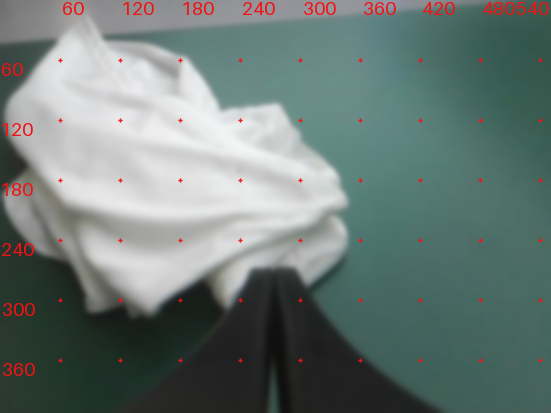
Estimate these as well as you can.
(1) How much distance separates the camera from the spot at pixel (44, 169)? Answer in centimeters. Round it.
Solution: 32 cm
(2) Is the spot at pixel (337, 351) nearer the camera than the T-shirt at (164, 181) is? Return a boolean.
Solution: true
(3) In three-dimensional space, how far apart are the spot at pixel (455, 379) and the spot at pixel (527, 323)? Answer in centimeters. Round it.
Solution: 7 cm
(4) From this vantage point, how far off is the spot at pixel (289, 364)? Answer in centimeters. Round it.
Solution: 7 cm
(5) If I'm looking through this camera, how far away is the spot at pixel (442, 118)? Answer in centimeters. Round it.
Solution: 45 cm
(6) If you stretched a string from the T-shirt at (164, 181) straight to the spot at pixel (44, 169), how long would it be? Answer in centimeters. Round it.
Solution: 10 cm
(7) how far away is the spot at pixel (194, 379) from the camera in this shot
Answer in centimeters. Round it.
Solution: 7 cm
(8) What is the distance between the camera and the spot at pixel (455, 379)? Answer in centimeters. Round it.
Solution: 24 cm
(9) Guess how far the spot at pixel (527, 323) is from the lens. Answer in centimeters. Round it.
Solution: 27 cm
